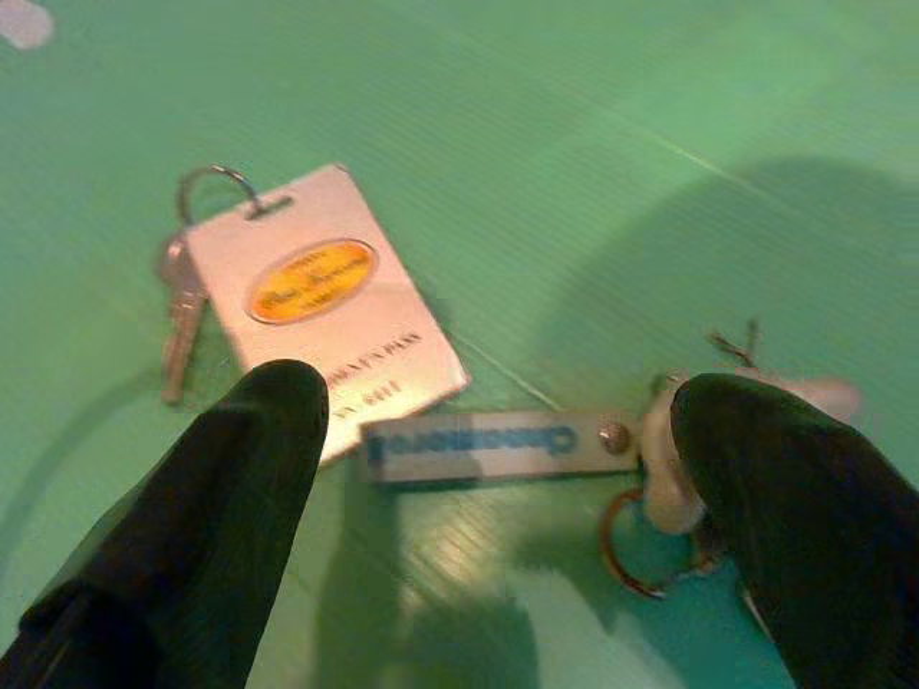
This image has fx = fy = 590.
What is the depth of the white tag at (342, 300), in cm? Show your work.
Real span ≈ 5.2 cm
Opposite edges: (238, 356), (404, 267)
Span in pixels = √((404 − 238)² + (356 − 267)²) = 188 px
Distance from the camera = focal length × real span ÷ span in pixels = 590 × 5.2 ÷ 188 = 16.3 cm
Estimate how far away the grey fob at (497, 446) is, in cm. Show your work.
Real span ≈ 1.7 cm
Opposite edges: (496, 412), (499, 481)
Span in pixels = √((499 − 496)² + (481 − 412)²) = 69 px
Distance from the camera = focal length × real span ÷ span in pixels = 590 × 1.7 ÷ 69 = 14.5 cm
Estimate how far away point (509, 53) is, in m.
0.20
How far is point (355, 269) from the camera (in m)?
0.17
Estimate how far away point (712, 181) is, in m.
0.17
